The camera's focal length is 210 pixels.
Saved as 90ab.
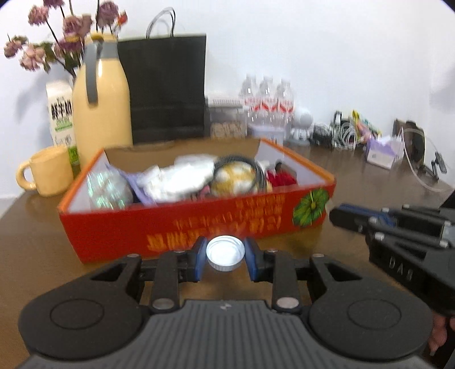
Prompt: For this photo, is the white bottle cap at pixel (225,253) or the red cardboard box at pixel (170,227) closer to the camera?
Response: the white bottle cap

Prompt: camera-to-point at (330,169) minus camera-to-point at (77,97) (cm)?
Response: approx. 17.6 centimeters

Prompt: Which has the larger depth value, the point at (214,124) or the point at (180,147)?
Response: the point at (214,124)

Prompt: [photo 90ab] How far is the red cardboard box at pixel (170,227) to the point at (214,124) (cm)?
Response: approx. 41.8 centimeters

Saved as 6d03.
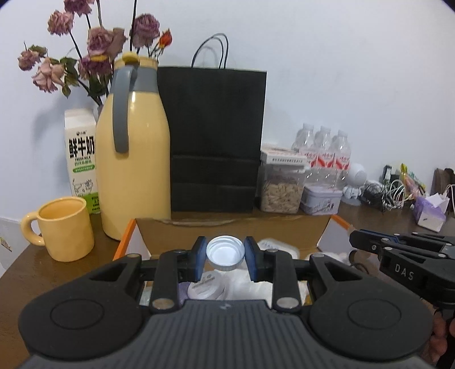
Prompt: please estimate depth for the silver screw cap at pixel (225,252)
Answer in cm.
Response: approx. 13.4 centimeters

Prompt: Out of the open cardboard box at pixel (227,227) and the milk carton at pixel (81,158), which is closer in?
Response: the open cardboard box

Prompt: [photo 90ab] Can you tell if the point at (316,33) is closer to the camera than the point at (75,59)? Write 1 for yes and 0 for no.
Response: 0

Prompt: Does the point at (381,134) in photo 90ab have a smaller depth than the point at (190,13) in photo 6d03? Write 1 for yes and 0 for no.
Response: 0

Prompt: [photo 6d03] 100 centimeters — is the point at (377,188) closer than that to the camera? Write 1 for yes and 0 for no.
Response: 1

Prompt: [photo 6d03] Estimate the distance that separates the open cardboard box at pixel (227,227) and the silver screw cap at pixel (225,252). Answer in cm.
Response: approx. 17.3 centimeters

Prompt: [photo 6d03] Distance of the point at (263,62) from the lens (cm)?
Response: approx. 49.8 centimeters

